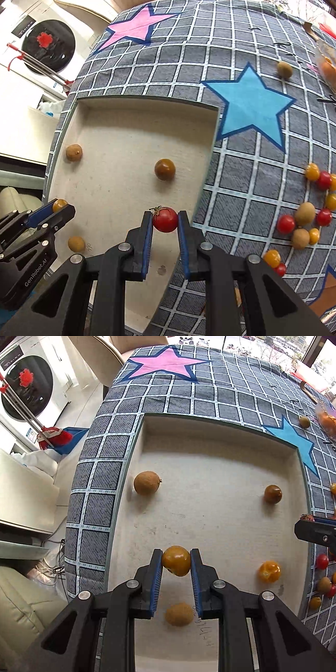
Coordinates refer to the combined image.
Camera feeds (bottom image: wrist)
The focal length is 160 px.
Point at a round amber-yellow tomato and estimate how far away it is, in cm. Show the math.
Pixel: (176, 560)
Endpoints: (169, 572), (185, 549)
Size in pixels = √((185 - 169)² + (572 - 549)²) = 28 px
True size ≈ 2.0 cm
Depth = focal length × true size / size in pixels = 160 × 2.0 / 28 = 11.4 cm
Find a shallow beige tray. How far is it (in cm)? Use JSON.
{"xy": [216, 443], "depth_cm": 18.5}
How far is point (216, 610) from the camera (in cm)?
6.4
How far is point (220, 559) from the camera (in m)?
0.153
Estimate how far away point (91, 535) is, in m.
0.155
